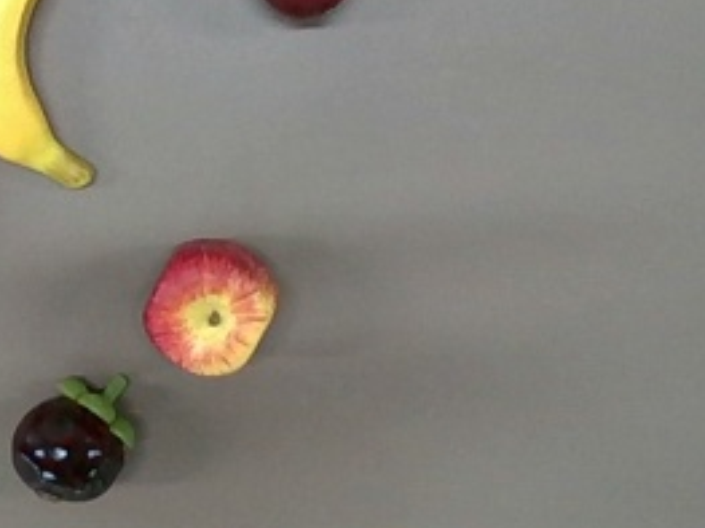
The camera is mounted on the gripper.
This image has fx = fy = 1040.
If I'm looking through this camera, how far away is the surface at (427, 167)?
=> 0.581 m.
Say the depth of the banana seen at (28, 1).
=> 0.506 m.
What's the depth of the surface at (282, 231) in this frame?
=> 0.581 m.
How far off is the surface at (221, 30) from whoever took this picture?
=> 0.549 m.
Quick check: how far is the surface at (623, 398) from the banana seen at (28, 1)?
=> 0.399 m.
What's the camera's distance to the surface at (623, 398)?
=> 0.629 m.
Estimate depth: the surface at (642, 274).
=> 0.611 m.
For this image, is the surface at (462, 84) less than 1.2 m away from the camera? (Y/N)
=> Y.
